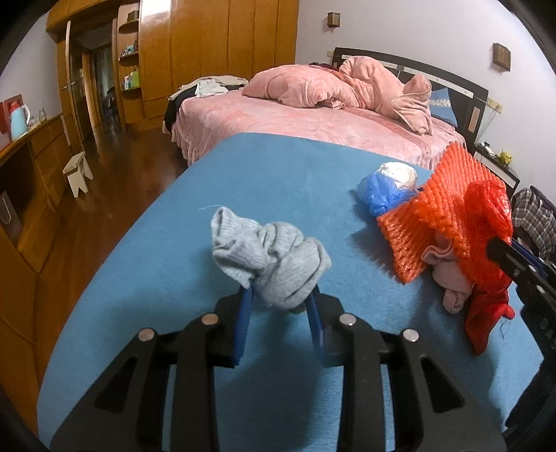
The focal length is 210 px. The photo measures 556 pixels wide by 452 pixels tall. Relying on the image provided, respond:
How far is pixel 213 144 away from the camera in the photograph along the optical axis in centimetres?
75.2

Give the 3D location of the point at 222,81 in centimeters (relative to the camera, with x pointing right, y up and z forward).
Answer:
(-42.6, 110.6, 128.4)

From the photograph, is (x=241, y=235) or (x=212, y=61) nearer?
(x=241, y=235)

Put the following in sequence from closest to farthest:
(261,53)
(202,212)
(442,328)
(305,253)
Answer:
(305,253), (442,328), (202,212), (261,53)

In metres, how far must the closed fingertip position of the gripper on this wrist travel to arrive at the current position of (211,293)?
0.056

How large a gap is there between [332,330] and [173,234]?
0.572ft

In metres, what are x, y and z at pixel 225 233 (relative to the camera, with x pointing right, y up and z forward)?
(-0.028, -0.003, 0.109)

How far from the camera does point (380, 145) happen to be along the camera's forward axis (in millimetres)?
580

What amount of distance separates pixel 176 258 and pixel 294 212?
0.128 meters

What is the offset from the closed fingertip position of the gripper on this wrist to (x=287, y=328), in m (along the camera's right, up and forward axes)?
(0.006, -0.033, 0.005)

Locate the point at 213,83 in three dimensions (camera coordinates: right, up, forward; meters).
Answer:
(-0.443, 0.979, 1.155)

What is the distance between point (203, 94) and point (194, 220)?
128.3 centimetres

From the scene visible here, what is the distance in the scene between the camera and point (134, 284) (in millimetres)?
146

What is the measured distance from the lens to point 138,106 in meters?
2.021

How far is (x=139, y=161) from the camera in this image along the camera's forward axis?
166.7 cm

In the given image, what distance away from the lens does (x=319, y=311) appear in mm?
86

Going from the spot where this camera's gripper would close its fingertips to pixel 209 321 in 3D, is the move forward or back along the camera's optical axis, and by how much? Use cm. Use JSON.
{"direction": "back", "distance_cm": 5.8}

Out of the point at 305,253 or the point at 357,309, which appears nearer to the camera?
the point at 305,253

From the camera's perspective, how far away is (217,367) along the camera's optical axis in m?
0.110

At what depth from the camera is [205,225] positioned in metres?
0.203

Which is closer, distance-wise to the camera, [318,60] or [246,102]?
[246,102]

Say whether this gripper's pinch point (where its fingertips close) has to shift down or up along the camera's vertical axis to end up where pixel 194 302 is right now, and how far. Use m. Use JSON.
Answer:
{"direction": "down", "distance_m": 0.020}

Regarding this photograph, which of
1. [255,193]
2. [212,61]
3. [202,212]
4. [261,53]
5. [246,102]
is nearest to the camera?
[202,212]

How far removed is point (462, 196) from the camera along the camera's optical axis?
14.4 centimetres

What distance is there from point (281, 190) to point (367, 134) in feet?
1.827

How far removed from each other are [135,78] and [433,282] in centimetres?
315.6

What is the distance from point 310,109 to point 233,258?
93.1 centimetres
